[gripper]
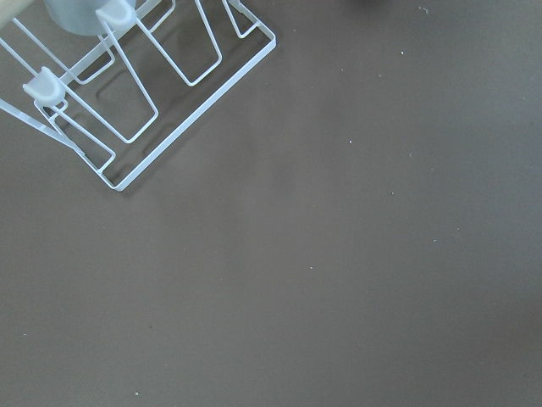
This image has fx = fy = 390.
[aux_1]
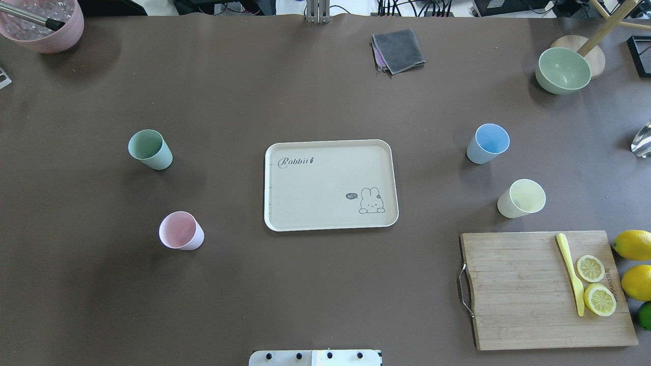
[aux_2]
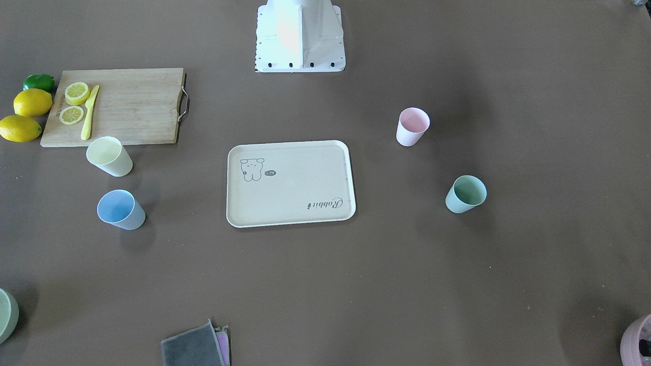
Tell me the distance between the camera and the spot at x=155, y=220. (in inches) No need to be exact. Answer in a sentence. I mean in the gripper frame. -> The camera is 16 in from the spot at x=155, y=220.
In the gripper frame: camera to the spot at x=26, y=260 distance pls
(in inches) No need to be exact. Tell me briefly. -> Roughly 15 in.
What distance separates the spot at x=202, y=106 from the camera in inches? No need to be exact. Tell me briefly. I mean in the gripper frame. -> Looks like 16 in.
